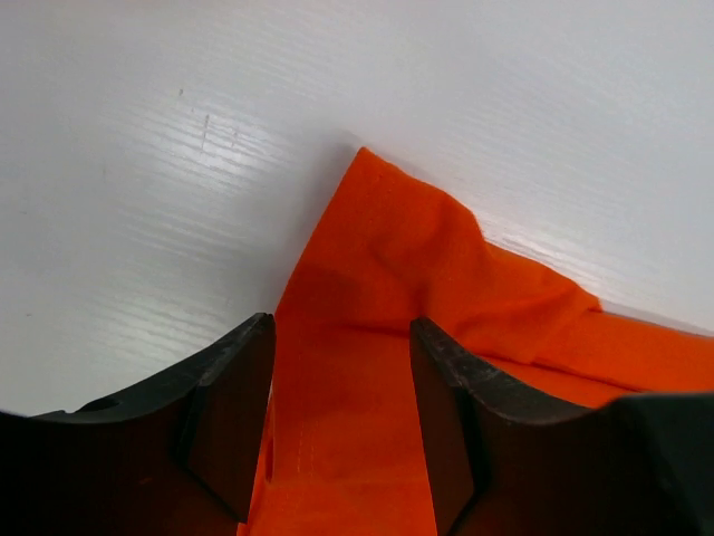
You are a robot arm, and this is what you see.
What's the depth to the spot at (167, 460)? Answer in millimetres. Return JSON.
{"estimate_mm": 77}
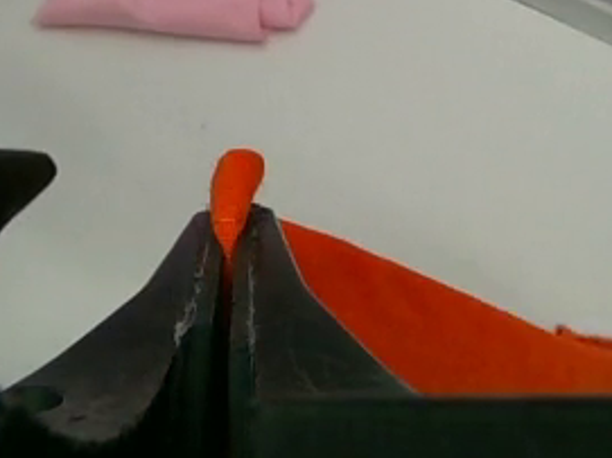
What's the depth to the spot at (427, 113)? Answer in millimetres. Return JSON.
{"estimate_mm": 681}
